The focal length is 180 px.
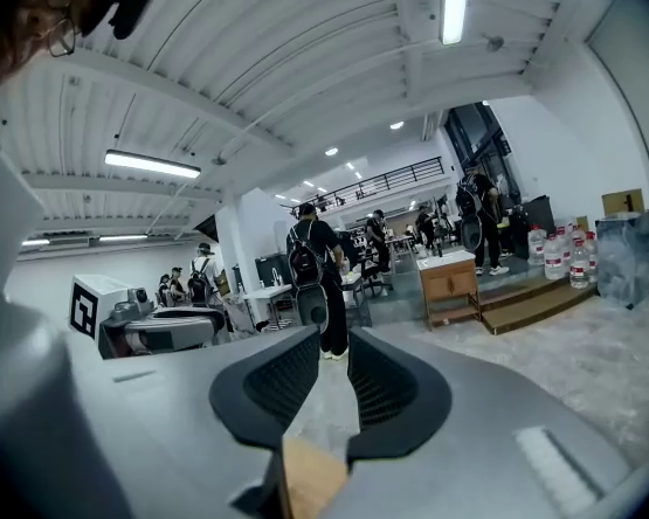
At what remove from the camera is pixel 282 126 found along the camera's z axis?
6.480ft

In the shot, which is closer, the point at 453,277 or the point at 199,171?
the point at 453,277

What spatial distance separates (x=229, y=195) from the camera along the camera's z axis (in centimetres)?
322.5

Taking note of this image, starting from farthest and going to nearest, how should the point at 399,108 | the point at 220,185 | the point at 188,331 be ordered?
the point at 220,185
the point at 399,108
the point at 188,331

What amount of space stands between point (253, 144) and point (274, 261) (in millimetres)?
2056

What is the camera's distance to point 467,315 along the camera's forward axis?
1.598 meters

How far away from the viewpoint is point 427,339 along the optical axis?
5.517ft

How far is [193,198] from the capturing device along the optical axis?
9.386 feet

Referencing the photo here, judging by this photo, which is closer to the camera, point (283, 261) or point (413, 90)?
point (413, 90)

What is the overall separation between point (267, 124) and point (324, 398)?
3.062 meters

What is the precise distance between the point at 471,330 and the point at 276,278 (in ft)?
9.179

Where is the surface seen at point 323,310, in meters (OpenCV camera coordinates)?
(-0.014, 0.516, 1.766)

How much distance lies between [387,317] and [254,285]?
247.6 centimetres

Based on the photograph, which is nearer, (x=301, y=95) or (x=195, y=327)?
(x=195, y=327)

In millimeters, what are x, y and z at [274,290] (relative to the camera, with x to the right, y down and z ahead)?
(-788, 490, 2724)

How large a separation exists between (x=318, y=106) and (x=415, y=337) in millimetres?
2999

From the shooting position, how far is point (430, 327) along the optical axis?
6.019 feet

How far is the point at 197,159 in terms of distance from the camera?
2064 millimetres

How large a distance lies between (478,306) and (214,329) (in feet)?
7.585

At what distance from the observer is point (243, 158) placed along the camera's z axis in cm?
246.2

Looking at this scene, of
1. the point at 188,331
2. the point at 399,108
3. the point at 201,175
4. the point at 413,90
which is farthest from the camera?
the point at 201,175

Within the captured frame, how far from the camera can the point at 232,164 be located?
99.85 inches

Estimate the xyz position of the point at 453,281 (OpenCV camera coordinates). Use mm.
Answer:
(1359, 252, 1616)
